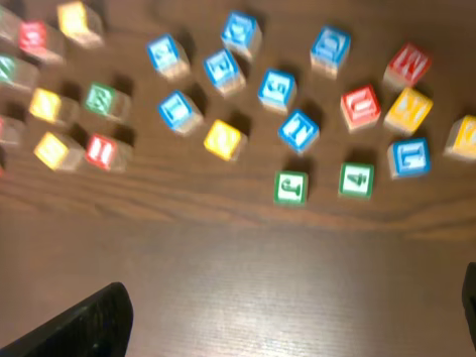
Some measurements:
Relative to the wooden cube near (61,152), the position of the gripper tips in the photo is lower.
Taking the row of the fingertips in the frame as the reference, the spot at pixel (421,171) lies above it.
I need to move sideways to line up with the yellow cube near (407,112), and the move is 4.5 inches to the right.
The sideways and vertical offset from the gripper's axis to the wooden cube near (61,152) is 9.8 inches to the left and 2.0 inches down.
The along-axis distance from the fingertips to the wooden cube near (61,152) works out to 10.4 inches.
